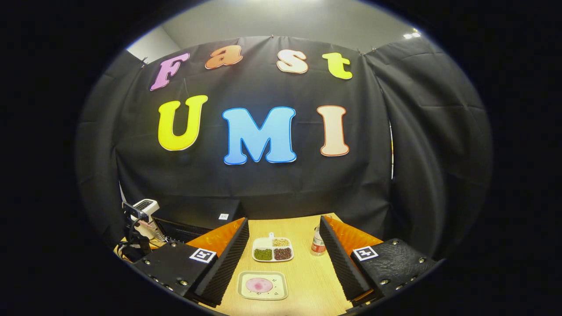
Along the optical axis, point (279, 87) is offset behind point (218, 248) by 51.9 cm.
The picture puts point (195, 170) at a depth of 58.6 cm.
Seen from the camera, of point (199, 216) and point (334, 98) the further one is point (334, 98).
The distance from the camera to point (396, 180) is 62.7 cm.
